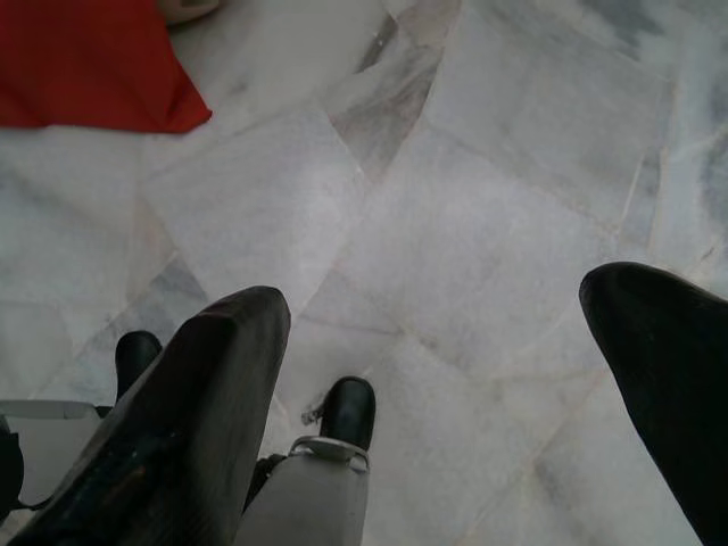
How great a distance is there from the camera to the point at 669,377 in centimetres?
7.3

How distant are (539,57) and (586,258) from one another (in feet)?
0.996

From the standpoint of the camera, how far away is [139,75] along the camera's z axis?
1.909 ft

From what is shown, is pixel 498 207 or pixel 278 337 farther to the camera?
pixel 498 207

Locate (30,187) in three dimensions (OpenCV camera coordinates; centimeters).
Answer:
(-50.7, -12.0, 70.5)

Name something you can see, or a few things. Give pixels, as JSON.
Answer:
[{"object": "red pillow", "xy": [79, 69]}]

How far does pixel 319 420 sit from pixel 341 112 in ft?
1.478

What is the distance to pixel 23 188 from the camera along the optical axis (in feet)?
2.314

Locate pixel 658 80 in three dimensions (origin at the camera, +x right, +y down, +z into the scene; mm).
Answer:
(432, -269, 665)

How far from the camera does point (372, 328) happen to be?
65.6 cm

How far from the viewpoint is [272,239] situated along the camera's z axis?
26.58 inches

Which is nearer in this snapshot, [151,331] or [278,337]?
[278,337]

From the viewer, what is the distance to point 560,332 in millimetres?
640

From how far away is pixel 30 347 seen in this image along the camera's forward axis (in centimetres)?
68.8

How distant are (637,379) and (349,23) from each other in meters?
0.723

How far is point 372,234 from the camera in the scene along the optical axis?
0.666m

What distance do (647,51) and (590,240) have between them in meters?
0.294
